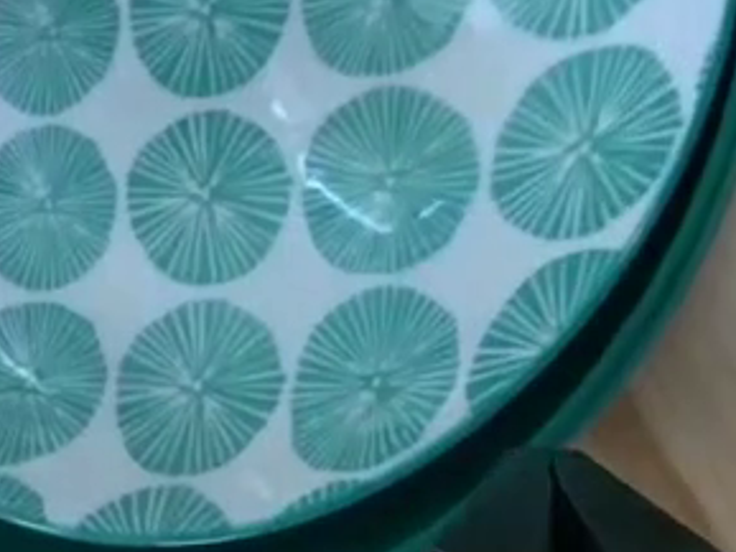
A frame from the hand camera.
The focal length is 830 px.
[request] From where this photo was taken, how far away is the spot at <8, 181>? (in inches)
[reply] 7.1 in
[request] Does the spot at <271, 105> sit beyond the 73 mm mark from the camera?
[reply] yes
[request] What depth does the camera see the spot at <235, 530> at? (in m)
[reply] 0.141 m
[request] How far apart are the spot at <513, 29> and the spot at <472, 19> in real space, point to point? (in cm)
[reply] 0.9 cm
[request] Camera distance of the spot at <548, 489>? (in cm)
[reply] 8.8 cm
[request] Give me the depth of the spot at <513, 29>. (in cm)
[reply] 14.3 cm
